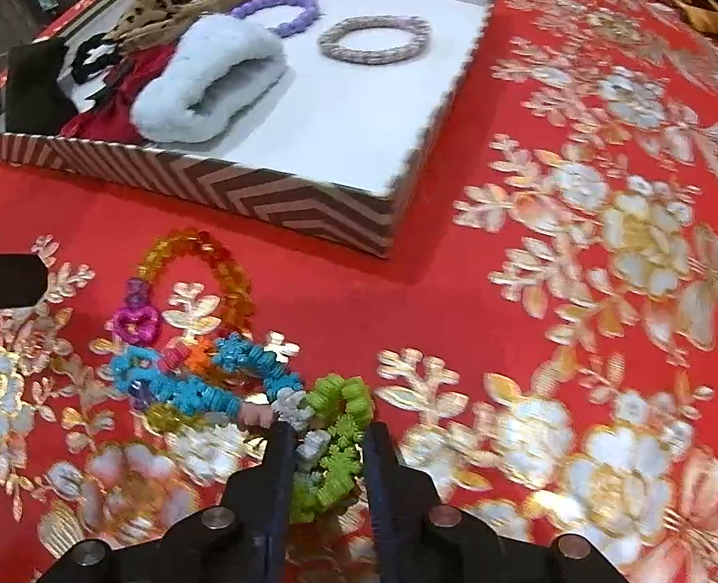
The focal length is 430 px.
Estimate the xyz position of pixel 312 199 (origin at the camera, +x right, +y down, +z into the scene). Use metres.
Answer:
(-0.015, -0.030, 0.134)

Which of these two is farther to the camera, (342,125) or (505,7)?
(505,7)

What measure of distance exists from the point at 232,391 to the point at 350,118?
133 millimetres

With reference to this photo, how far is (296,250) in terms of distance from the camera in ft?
0.532

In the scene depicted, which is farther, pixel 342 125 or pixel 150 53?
pixel 150 53

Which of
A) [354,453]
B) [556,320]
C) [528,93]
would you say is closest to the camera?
[354,453]

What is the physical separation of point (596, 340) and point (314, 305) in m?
0.105

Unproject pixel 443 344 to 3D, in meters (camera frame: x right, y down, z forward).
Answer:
(0.029, 0.018, 0.142)

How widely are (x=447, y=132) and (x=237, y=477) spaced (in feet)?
0.549

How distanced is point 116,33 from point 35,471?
266mm

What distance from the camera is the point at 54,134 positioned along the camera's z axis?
0.214m

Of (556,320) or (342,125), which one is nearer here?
(556,320)

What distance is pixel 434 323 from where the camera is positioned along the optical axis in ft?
0.476

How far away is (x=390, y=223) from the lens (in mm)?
134

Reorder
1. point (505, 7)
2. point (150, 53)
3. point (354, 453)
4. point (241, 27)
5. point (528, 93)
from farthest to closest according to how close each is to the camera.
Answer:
point (505, 7)
point (150, 53)
point (528, 93)
point (241, 27)
point (354, 453)

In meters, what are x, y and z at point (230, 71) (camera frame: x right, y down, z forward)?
(-0.060, -0.109, 0.181)

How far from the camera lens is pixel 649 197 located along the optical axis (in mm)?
165

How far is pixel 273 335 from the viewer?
0.147m

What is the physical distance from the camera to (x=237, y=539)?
0.227ft

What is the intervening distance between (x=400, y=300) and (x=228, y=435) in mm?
76

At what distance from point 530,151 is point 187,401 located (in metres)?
0.176

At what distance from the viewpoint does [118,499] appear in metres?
0.122

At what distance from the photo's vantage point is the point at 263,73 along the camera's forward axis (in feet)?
0.638
